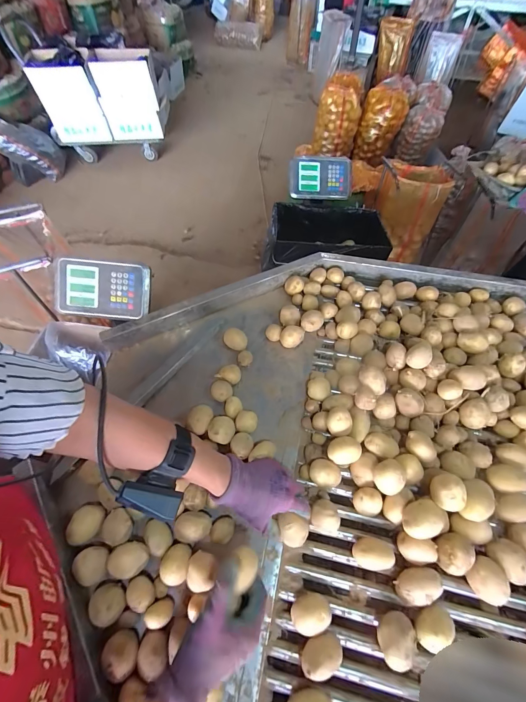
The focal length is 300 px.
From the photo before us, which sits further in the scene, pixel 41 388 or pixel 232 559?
pixel 232 559

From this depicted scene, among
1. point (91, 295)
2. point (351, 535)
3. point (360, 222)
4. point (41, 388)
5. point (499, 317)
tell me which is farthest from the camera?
point (360, 222)

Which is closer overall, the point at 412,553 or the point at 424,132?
the point at 412,553

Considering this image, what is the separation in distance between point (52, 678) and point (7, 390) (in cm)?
27.9

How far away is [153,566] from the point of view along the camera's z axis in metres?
0.470

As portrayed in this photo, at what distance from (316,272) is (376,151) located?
1969mm

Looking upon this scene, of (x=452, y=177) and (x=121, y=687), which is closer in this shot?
(x=121, y=687)

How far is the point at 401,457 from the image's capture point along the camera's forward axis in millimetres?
503

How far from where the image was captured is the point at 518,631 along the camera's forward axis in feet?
1.372

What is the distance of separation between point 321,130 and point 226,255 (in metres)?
1.124

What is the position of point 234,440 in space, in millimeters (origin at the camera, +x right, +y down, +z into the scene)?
(-50, 157, 544)

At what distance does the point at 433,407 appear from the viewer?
0.553 m

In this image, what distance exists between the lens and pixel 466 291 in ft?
2.389

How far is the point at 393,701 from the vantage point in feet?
1.286

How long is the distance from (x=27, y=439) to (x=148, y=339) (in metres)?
0.450

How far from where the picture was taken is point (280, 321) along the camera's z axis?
2.299 ft

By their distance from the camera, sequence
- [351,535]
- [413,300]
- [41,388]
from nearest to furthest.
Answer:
1. [41,388]
2. [351,535]
3. [413,300]

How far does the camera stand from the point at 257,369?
0.666 meters

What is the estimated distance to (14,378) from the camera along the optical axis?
258 mm

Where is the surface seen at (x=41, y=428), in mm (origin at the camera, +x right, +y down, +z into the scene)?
(-197, 68, 276)

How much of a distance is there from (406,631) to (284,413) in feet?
1.138

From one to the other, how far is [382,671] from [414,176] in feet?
5.234

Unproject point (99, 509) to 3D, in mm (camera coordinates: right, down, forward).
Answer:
(-263, 252, 501)
